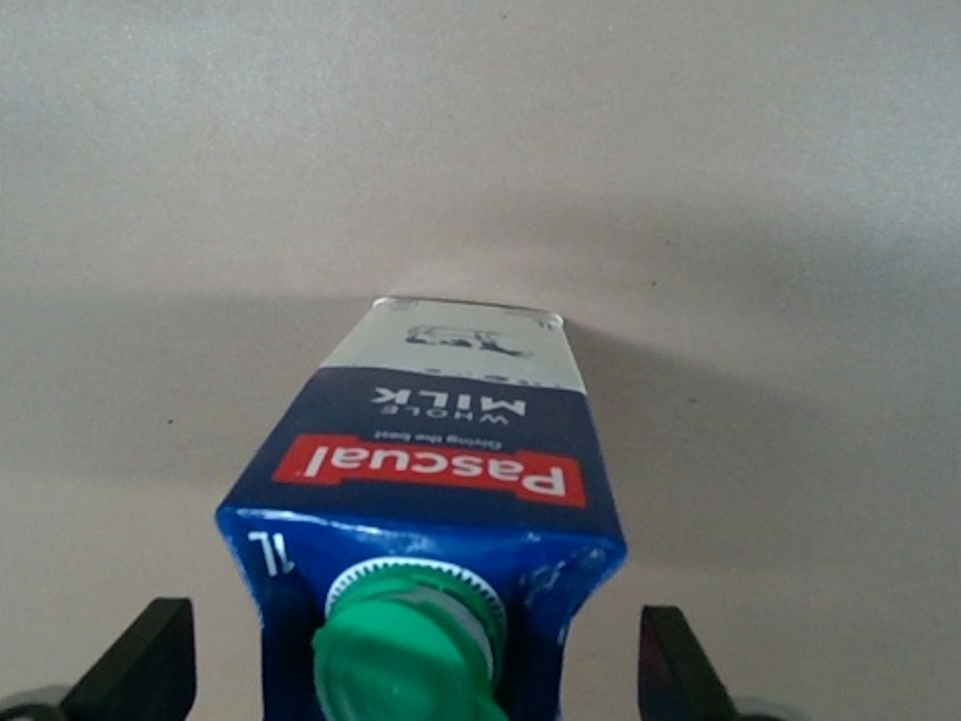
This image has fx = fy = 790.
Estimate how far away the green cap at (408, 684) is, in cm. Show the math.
True span ≈ 2.8 cm
Endpoints: (318, 691), (495, 679)
Apparent span = √((495 − 318)² + (691 − 679)²) = 177 px
Distance from the camera = focal length × true span ÷ apparent span = 790 × 2.8 ÷ 177 = 12.5 cm
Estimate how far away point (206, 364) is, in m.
0.325
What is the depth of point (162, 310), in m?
0.319
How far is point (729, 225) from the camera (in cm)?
30.1
